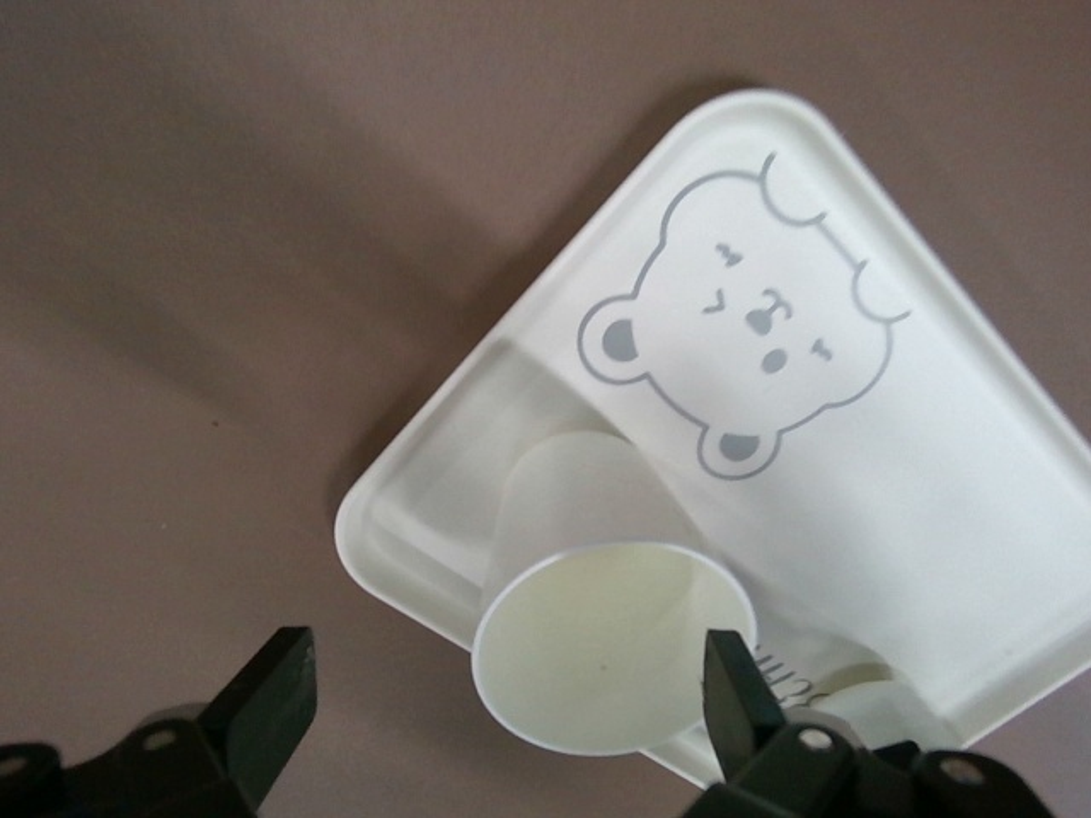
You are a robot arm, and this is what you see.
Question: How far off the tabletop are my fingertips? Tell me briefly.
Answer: The tool tip's height over the tabletop is 9.3 centimetres.

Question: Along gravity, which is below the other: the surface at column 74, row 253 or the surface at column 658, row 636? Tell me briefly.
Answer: The one that's lower is the surface at column 74, row 253.

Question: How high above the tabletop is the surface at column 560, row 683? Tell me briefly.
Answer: Relative to the tabletop, the height of the surface at column 560, row 683 is 6.9 centimetres.

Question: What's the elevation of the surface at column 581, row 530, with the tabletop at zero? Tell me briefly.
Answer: The surface at column 581, row 530 is 7.3 centimetres above the tabletop.

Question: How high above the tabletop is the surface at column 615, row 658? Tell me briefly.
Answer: Measured up from the tabletop, the surface at column 615, row 658 is at 6.0 centimetres.

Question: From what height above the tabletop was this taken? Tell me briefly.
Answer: The camera is 21.7 centimetres above the tabletop.

